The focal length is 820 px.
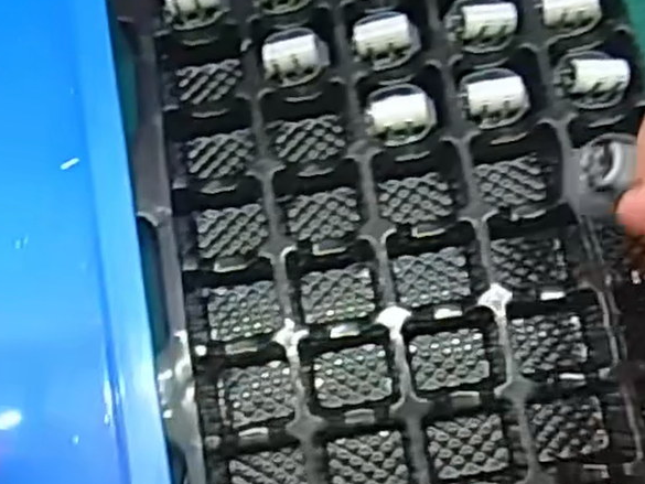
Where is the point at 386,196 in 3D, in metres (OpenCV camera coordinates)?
(0.026, -0.019, 0.334)

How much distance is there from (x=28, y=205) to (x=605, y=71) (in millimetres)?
262

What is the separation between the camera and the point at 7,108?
0.39 metres

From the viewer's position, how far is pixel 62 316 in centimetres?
38.6

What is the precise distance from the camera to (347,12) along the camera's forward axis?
330mm

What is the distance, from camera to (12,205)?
38.5 cm

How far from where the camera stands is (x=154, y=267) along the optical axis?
0.30m

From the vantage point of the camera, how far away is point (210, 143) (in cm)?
34.6

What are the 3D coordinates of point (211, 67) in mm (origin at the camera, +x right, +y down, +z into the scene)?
(-48, -76, 355)

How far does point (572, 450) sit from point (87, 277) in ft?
0.76

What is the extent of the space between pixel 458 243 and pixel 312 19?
10.9cm

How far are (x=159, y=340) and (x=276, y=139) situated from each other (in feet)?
0.32

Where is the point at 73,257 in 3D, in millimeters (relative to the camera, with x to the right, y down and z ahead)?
(-118, 7, 389)

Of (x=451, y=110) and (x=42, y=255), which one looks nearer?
(x=451, y=110)

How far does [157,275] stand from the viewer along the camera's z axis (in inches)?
11.94

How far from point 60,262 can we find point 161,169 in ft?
0.34

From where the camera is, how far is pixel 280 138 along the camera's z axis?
343 mm

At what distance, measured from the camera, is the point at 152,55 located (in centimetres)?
32.3

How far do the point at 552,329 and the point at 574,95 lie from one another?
0.09m
